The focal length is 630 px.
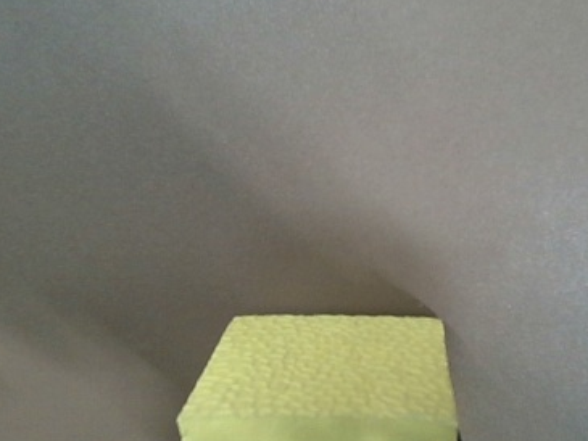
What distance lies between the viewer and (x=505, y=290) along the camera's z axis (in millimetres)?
172

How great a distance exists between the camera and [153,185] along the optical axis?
0.184m

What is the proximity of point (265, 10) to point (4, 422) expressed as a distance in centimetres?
15.0

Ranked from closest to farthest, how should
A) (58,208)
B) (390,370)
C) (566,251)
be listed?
(390,370), (566,251), (58,208)

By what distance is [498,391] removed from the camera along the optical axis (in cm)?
17.7

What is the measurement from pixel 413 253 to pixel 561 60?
0.066 metres

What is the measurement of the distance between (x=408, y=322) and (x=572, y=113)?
72 mm

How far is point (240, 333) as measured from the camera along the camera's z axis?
165mm

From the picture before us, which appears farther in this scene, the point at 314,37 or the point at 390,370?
the point at 314,37

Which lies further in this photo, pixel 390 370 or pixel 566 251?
pixel 566 251

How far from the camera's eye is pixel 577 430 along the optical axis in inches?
6.88

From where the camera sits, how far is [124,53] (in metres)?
0.179

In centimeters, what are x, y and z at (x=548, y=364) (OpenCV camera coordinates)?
(7.4, 4.2, 17.3)

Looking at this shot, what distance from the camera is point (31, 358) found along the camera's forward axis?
0.654 ft

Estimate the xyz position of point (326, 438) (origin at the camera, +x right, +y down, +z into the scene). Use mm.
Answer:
(7, 44, 125)

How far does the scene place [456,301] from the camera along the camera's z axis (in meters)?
0.175

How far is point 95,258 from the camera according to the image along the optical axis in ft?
0.625

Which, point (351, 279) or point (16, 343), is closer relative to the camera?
point (351, 279)

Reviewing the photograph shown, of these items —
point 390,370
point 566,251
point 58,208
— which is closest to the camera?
point 390,370

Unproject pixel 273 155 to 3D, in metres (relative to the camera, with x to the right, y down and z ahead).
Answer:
(-0.005, -0.018, 0.176)

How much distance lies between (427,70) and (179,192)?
0.254 feet

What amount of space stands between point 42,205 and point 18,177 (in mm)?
10

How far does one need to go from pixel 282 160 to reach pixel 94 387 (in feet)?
0.301
